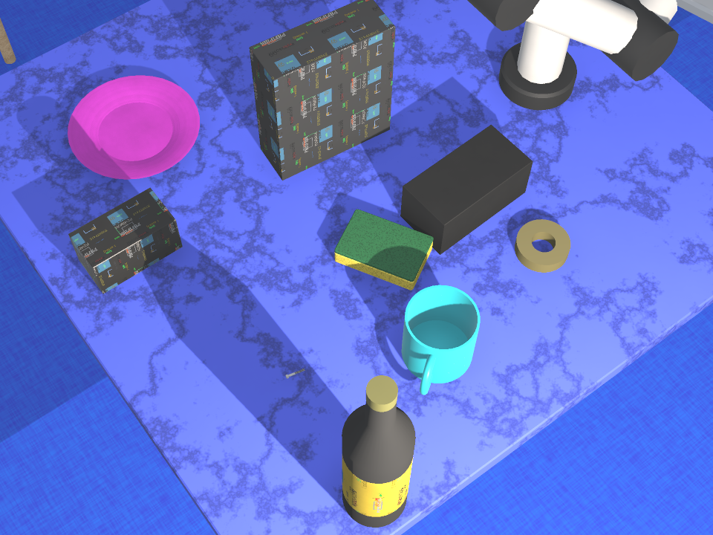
Q: Let me know the depth of the box at (126, 240).
A: 1.36 metres
Q: Which is at less depth: the spot at pixel (379, 3) or the spot at pixel (423, 374)?
A: The spot at pixel (423, 374)
Q: Roughly how far is the sponge at (383, 249) from the plate at (134, 127) in the actual scene?
A: 0.42 metres
Q: Of the two, the sponge at (383, 249) and the bottle at (377, 456), which is closest to the camera?
A: The bottle
Q: Distance from camera to the plate at (134, 127): does it exceed 2 metres? Answer yes or no.
A: No
